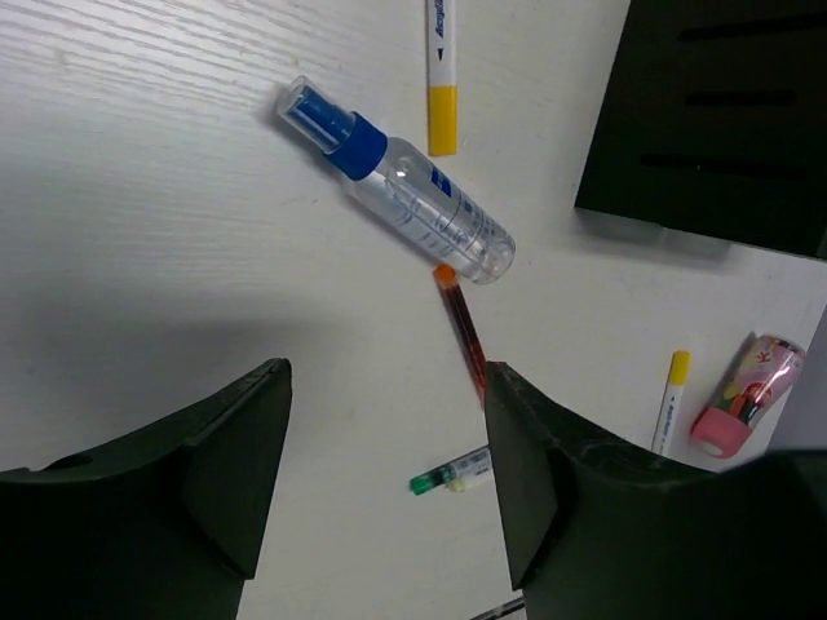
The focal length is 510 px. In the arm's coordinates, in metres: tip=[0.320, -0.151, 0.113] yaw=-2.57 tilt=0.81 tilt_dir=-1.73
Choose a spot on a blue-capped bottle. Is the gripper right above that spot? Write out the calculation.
Blue-capped bottle: pixel (389, 175)
Spot straight below the gripper: (269, 297)
Error right in the picture ≈ 0.044 m
Error up in the picture ≈ 0.052 m
Picture right, in the arm's axes = (cos(yaw), sin(yaw)) = (cos(-2.57), sin(-2.57)) = (-0.841, -0.541)
Picture up, in the arm's axes = (-sin(yaw), cos(yaw)) = (0.541, -0.841)
Move = error right × picture right + error up × picture up = 0.044 × (-0.841, -0.541) + 0.052 × (0.541, -0.841) = (-0.009, -0.068) m
New position = tip + move = (0.320, -0.151) + (-0.009, -0.068) = (0.311, -0.219) m
Length of the move = √((-0.009)² + (-0.068)²) = 0.069 m
Lined up (within 0.02 m)? 0.069 ≥ 0.02, so no
